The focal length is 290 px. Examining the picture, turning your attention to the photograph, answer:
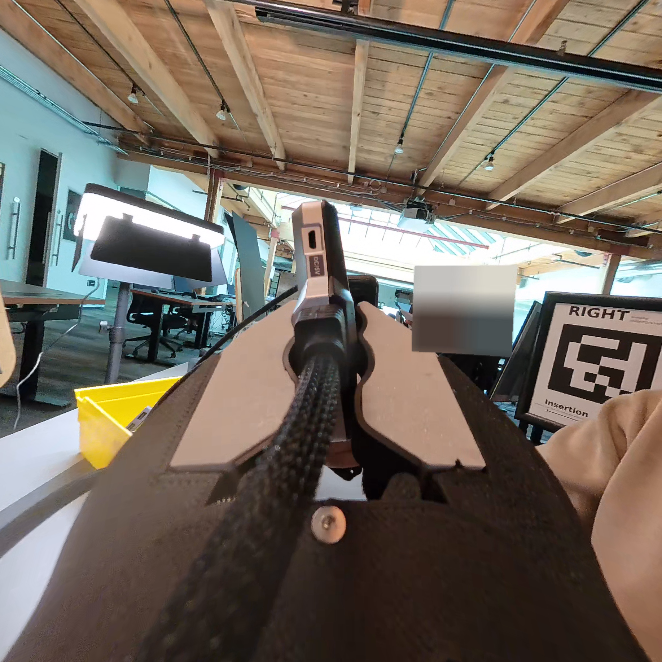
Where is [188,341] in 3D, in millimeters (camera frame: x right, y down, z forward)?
(-2187, 161, 4447)

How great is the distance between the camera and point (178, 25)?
2818 mm

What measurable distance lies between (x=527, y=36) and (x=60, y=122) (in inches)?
229.59

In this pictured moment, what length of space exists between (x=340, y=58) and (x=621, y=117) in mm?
2747

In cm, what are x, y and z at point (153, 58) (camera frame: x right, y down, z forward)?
(-206.1, -314.4, 330.0)

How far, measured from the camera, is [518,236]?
4.912 meters

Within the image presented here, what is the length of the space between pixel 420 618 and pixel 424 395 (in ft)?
0.155

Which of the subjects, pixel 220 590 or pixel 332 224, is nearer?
pixel 220 590

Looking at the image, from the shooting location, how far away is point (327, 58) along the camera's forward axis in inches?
113.38

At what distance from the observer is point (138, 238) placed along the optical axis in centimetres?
45.8

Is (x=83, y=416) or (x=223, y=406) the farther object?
(x=83, y=416)

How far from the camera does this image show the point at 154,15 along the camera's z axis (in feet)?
9.256

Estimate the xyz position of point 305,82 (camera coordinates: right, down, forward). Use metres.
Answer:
(-0.298, -2.843, 3.279)

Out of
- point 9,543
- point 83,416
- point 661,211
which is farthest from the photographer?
point 661,211

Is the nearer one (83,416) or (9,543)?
(9,543)

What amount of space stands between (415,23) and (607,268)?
16.253 feet

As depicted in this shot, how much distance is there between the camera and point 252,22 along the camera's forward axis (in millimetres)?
2658

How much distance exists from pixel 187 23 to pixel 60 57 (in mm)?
2103

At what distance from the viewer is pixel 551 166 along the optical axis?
11.599ft

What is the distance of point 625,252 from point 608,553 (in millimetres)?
6470

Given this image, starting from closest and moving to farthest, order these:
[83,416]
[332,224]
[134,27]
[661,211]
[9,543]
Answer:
[332,224] → [9,543] → [83,416] → [134,27] → [661,211]

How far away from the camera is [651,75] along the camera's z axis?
1.973 meters

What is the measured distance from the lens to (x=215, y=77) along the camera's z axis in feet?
11.485
